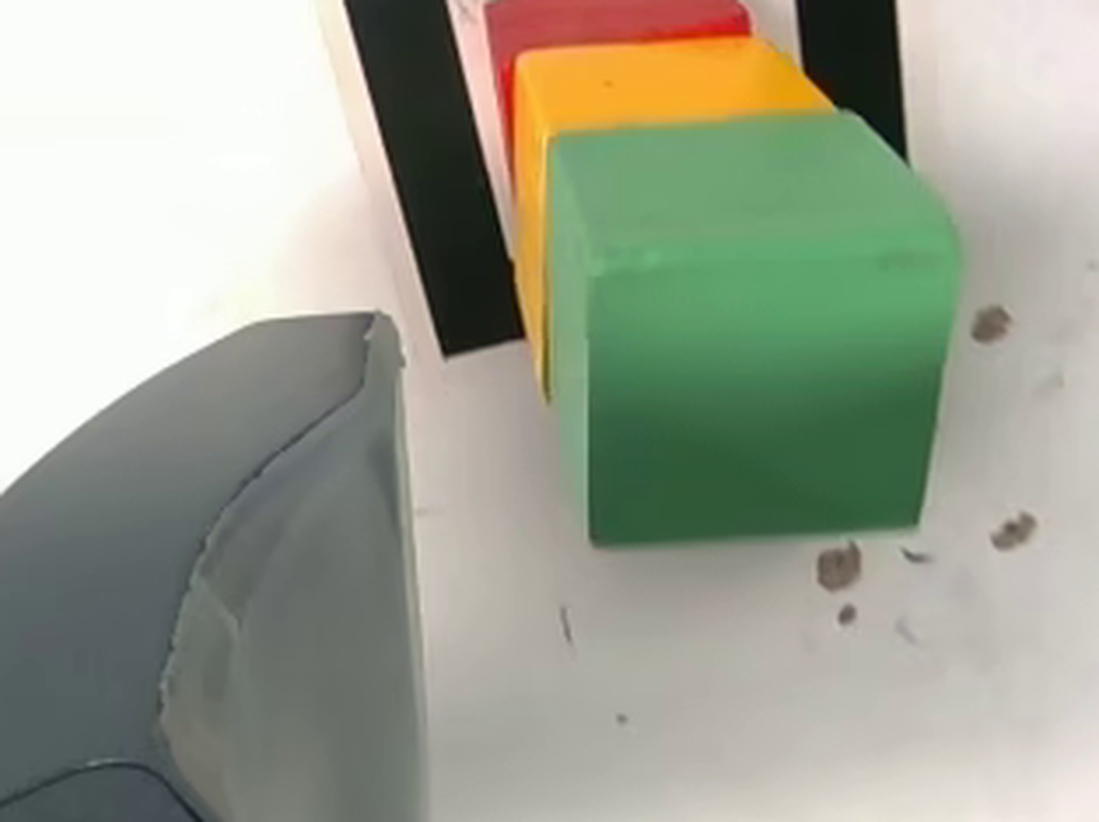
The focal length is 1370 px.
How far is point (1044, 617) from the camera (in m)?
0.32
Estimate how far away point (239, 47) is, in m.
0.25
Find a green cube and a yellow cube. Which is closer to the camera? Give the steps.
Green cube: pixel (754, 274), depth ~ 14.4 cm
Yellow cube: pixel (607, 85), depth ~ 19.3 cm
Comparison: 14.4 < 19.3
Answer: green cube
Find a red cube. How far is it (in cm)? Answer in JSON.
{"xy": [659, 5], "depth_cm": 22.3}
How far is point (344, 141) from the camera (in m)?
0.26
